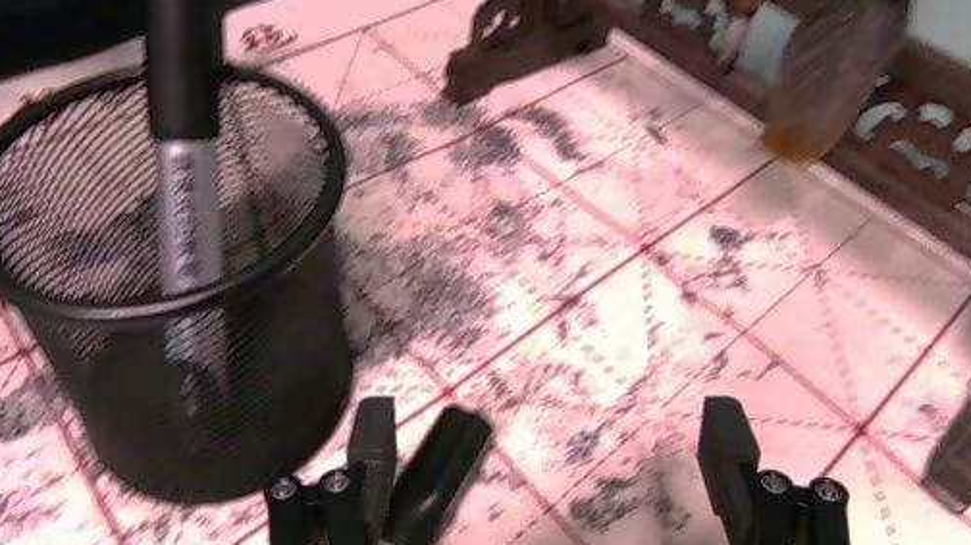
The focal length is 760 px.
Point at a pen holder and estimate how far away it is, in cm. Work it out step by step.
Position in the image: (52, 199)
Edges: (145, 82), (156, 496)
Apparent size = sqrt((156 - 145)^2 + (496 - 82)^2) = 414 px
Real size ≈ 11.6 cm
Depth = focal length * real size / apparent size = 760 * 11.6 / 414 = 21.3 cm
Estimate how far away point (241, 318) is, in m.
0.176
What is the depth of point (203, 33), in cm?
19.6
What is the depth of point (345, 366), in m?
0.241
